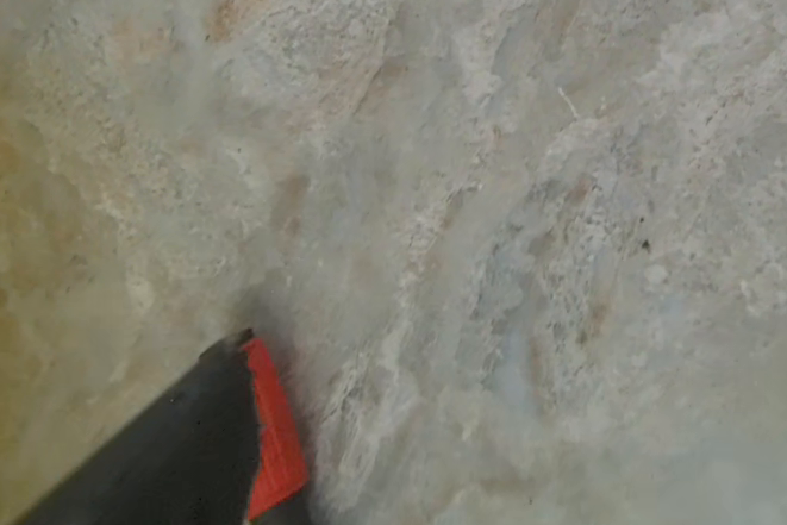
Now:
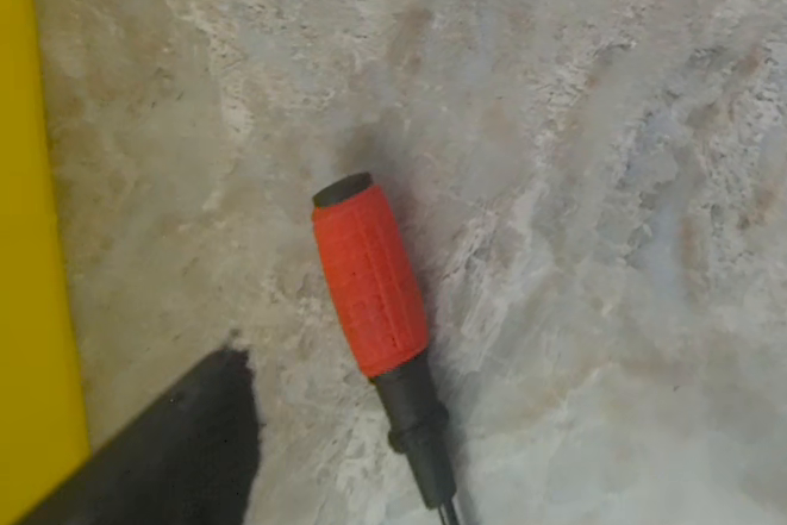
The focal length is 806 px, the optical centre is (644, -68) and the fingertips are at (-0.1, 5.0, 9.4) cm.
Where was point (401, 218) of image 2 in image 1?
[284, 368]
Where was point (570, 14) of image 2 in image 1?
[426, 166]
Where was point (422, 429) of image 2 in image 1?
out of view
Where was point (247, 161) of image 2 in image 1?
[149, 331]
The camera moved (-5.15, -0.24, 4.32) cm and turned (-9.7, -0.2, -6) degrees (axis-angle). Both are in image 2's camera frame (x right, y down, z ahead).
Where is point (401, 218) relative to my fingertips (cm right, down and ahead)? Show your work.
Same point in image 1: (284, 368)
Lens distortion: small
With the camera's turn undone = (284, 368) rotated by (9.7, 0.2, 6) degrees = (278, 169)
Shift in x = 278 - 401 = -123 px
Pixels from centre = 278 - 644 = -366 px
Depth = (focal length * move right - pixels from centre * move ahead) / shift = (806 * (-5.15) - (-366) * 4.32) / (-123) = (-4150.9 - (-1581.12)) / (-123) = -2569.78 / (-123) = 20.9 cm
Right of the camera: about -6.3 cm
Down from the camera: about 6.9 cm
From the fingertips = (right, down, depth) - fingertips = (-6.3, 6.9, 20.9) - (-0.1, 5.0, 9.4) = (-6.2, 1.9, 11.5) cm
Between the fingers? no
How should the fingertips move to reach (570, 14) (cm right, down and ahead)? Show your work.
Same point in image 1: (426, 166)
Lens distortion: small
With the camera's turn undone = (426, 166) rotated by (9.7, 0.2, 6) degrees = (420, 1)
Shift in x = 420 - 570 = -150 px
Pixels from centre = 420 - 644 = -224 px
Depth = (focal length * move right - pixels from centre * move ahead) / shift = (806 * (-5.15) - (-224) * 4.32) / (-150) = (-4150.9 - (-967.68)) / (-150) = -3183.22 / (-150) = 21.2 cm
Right of the camera: about -1.9 cm
Down from the camera: about 2.0 cm
From the fingertips = (right, down, depth) - fingertips = (-1.9, 2.0, 21.2) - (-0.1, 5.0, 9.4) = (-1.8, -3.0, 11.8) cm
Between the fingers? no
